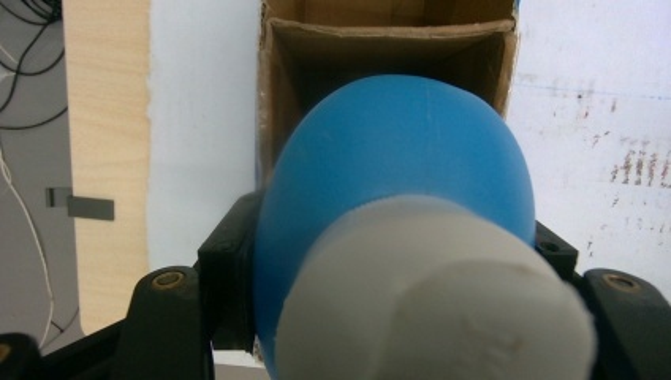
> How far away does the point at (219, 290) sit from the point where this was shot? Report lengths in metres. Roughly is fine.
0.09 m or so.
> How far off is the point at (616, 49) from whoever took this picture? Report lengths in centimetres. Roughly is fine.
Depth: 29 cm.
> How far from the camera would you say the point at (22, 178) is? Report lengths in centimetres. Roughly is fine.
The depth is 99 cm.
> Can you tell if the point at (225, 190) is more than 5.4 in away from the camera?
Yes
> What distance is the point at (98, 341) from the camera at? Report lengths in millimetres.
Its depth is about 75 mm.
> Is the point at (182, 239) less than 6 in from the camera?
No
